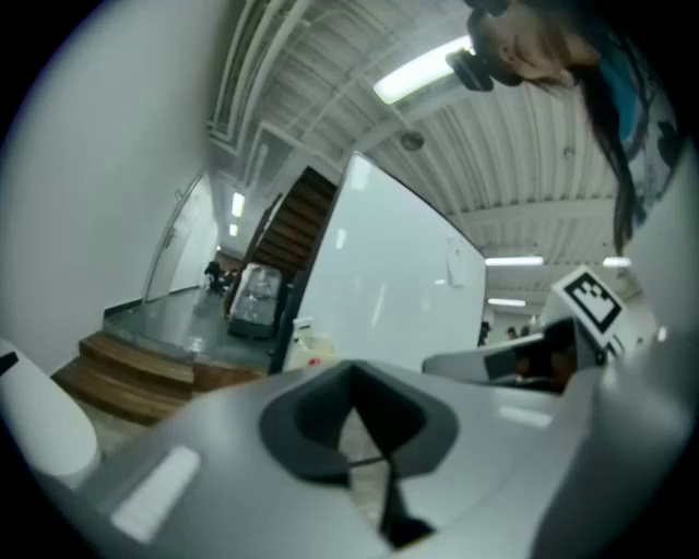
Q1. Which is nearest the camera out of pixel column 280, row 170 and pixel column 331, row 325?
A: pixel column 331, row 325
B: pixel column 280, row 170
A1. A: pixel column 331, row 325

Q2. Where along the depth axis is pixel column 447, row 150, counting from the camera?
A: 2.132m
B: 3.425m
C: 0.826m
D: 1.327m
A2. D: 1.327m

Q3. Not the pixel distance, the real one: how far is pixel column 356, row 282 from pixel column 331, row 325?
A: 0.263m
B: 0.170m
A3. B: 0.170m

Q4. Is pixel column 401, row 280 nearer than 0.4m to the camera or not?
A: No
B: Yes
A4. A: No

